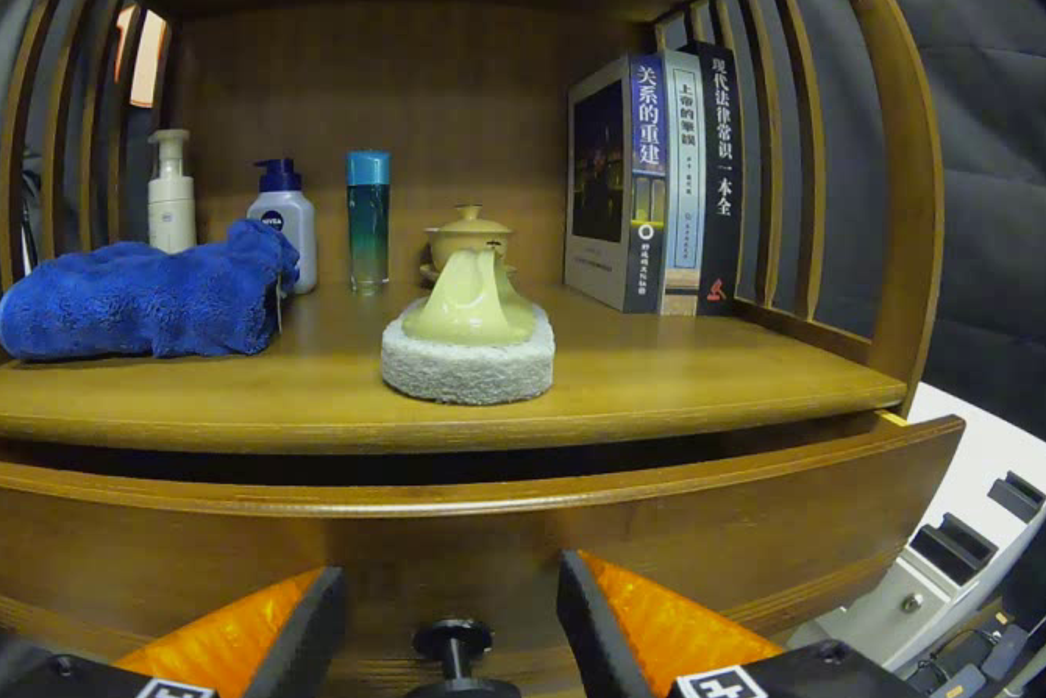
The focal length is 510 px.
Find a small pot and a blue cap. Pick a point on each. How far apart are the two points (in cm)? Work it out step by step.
Small pot: at (470, 231), depth ≈ 42.6 cm
Blue cap: at (366, 161), depth ≈ 40.6 cm
Difference in the image plane ≈ 11.5 cm
Depth difference = 42.6 − 40.6 = 2.0 cm
Distance = √(difference in the image plane² + depth difference²) = √(11.5² + 2.0²) = 11.7 cm
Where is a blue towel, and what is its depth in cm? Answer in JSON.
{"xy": [124, 297], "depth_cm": 22.5}
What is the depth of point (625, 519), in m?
0.14
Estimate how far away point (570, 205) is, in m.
0.50
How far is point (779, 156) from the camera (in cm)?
30.3
